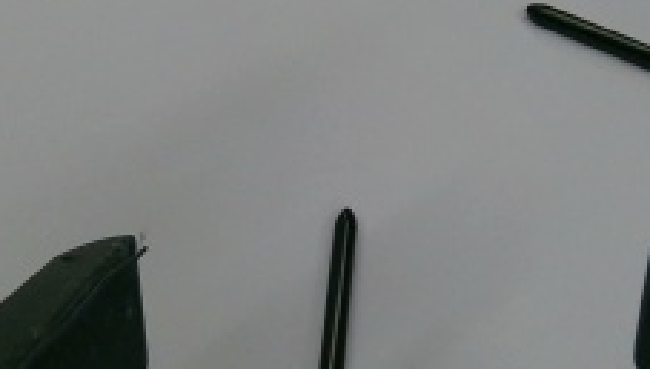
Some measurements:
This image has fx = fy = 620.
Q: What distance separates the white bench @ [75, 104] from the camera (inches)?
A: Approximately 9.5 in.
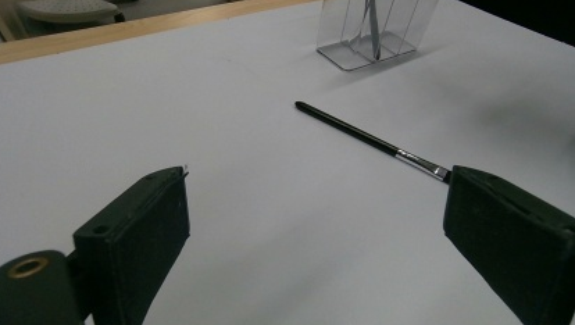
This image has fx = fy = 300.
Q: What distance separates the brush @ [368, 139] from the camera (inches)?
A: Approximately 10.1 in.
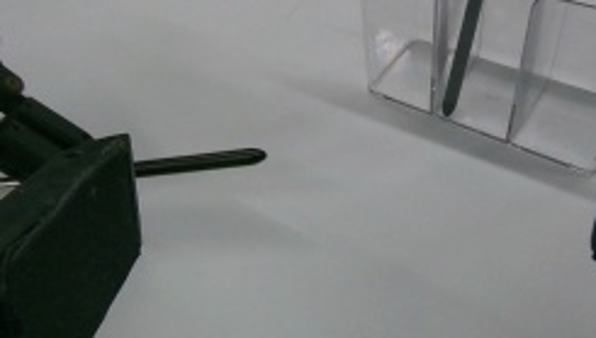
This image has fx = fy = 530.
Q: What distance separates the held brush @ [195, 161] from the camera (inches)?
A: Approximately 11.0 in.
